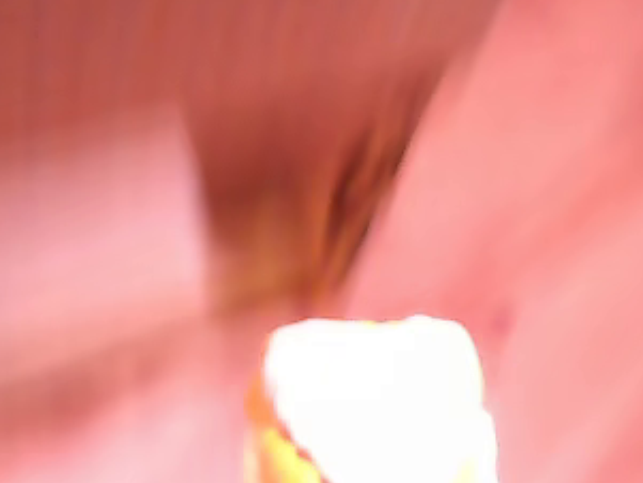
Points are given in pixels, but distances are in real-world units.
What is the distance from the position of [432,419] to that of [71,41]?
9.6cm

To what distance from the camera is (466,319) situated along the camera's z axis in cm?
34.0

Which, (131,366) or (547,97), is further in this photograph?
(547,97)

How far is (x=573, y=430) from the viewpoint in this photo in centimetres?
32.3

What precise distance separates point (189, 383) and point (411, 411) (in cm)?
19.9

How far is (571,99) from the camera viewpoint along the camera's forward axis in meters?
0.431

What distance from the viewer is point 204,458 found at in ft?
0.922

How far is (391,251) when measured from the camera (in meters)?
0.349

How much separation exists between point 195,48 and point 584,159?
0.265m

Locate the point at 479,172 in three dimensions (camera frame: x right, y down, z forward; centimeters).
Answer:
(6.3, -2.8, 38.7)

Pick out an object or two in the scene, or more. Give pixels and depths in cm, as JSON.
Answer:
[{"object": "dice tower", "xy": [56, 90], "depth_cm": 17.0}]

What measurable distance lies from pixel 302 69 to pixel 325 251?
99 millimetres

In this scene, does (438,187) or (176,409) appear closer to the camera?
(176,409)

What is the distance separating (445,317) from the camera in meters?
0.337

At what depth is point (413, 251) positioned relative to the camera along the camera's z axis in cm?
35.2

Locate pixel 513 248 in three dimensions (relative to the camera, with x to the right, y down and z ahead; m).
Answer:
(0.073, 0.003, 0.366)

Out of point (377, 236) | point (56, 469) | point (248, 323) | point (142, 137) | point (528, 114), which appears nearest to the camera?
point (142, 137)

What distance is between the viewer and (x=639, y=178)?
0.411 meters
